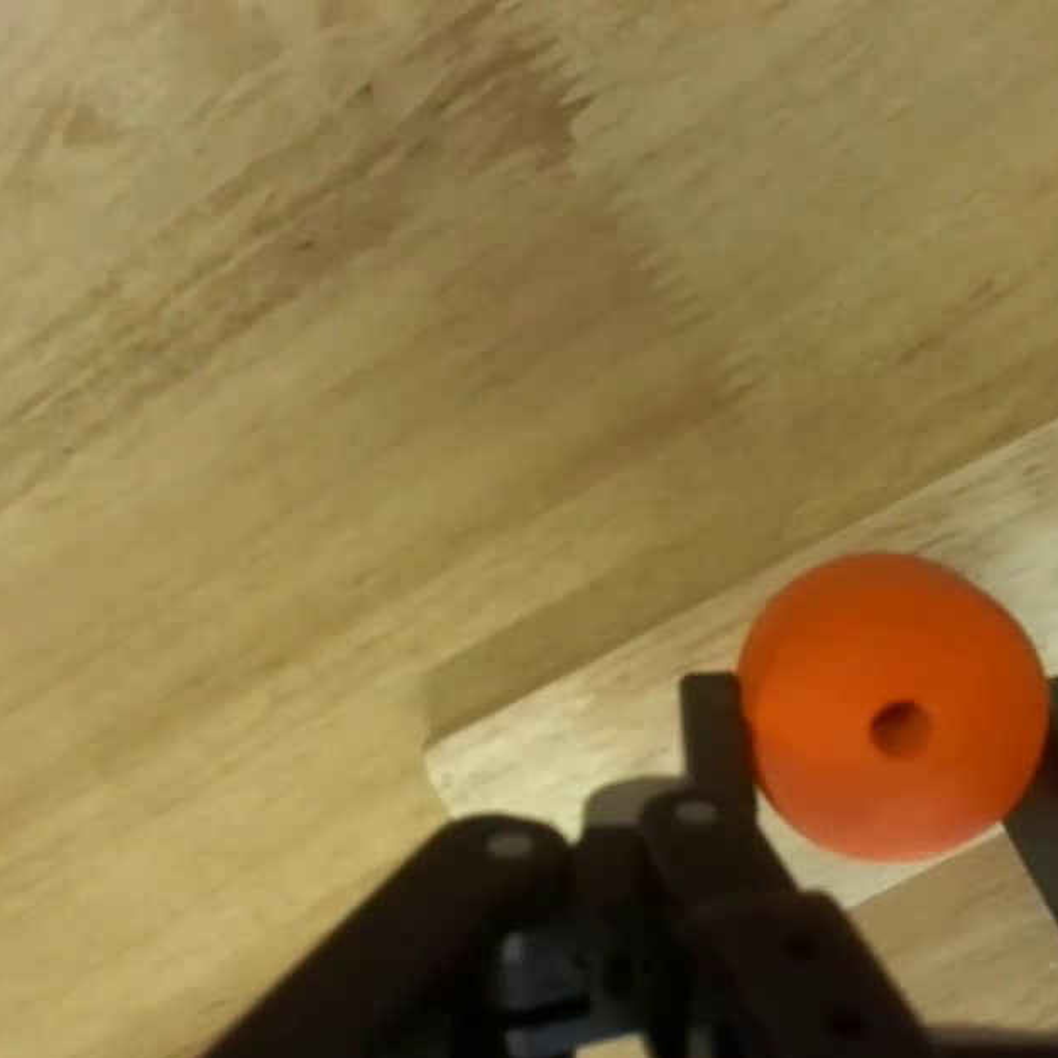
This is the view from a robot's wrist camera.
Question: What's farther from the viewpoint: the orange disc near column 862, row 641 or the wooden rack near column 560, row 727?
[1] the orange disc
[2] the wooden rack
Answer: 2

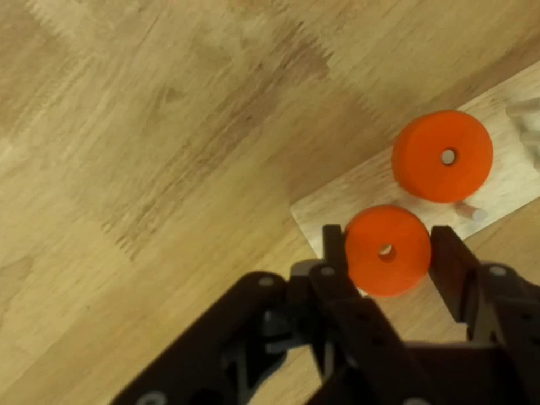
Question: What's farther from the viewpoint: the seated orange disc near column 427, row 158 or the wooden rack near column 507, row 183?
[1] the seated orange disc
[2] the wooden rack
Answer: 2

